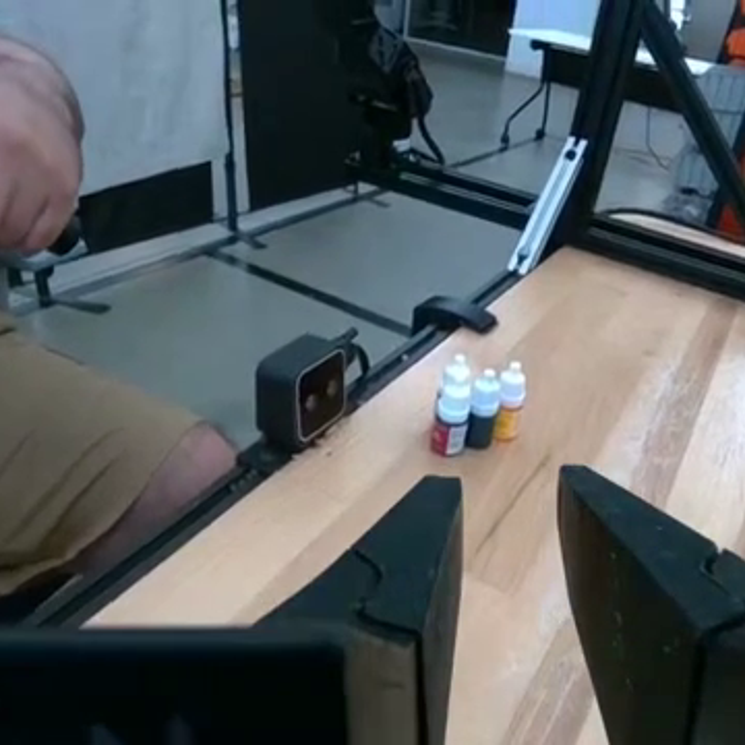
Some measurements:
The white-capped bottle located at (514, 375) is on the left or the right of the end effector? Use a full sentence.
Aligning the TCP with the white-capped bottle located at (514, 375) requires a shift to the right.
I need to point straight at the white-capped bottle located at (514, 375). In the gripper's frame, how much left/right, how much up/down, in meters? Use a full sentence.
In the tool frame, pointing the fingers straight at the white-capped bottle located at (514, 375) calls for a shift of 0.028 m right and 0.081 m down.
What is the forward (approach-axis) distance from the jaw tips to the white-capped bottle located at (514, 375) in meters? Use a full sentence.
In the gripper's forward direction, the gap from the tips to the white-capped bottle located at (514, 375) measures 0.266 m.
